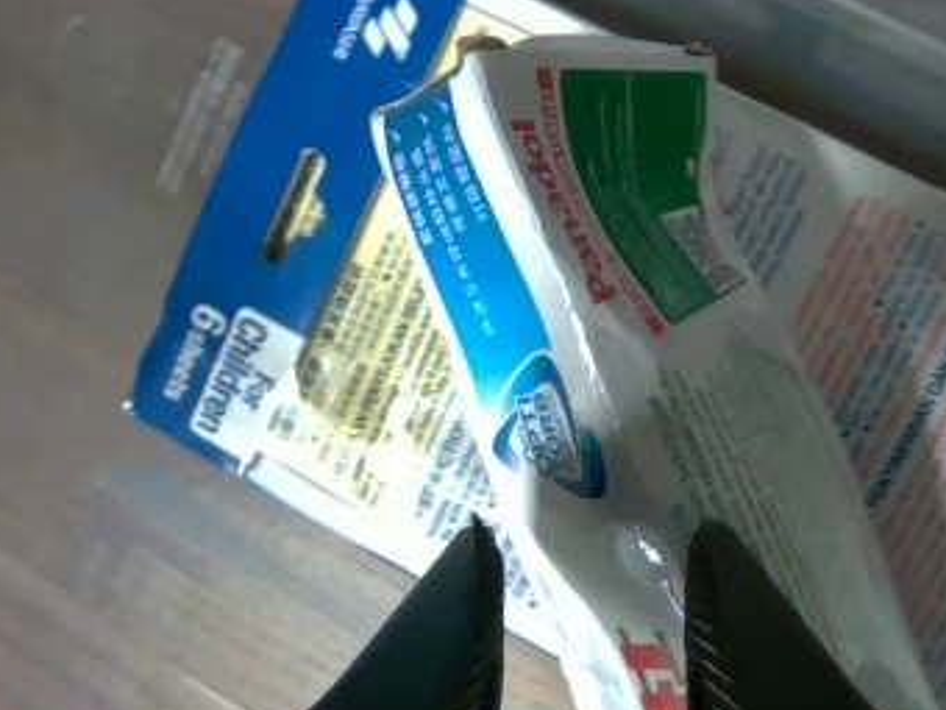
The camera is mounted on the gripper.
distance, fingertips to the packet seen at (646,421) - 19 mm
